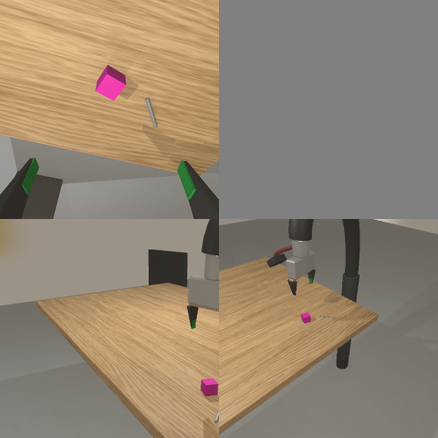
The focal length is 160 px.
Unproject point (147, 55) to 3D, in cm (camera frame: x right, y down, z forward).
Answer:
(4.8, -6.8, 21.1)

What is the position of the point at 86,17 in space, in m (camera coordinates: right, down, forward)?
(-0.026, -0.104, 0.185)

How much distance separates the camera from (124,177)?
1.69m

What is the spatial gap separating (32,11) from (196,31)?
7.38 inches

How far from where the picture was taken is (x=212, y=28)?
193 mm

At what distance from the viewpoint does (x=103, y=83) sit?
8.04 inches

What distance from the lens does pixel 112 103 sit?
0.26 meters

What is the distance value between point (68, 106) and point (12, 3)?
0.481 ft

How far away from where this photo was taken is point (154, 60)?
21.6 cm

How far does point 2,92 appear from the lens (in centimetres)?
24.7

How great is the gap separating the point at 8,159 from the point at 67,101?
167.8 centimetres

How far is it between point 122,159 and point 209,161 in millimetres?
171

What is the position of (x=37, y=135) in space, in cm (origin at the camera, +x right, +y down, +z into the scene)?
(-13.8, 5.0, 30.5)

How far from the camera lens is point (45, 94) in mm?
248

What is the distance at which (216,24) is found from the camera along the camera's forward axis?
19.0 centimetres

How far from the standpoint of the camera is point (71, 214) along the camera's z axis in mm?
2305
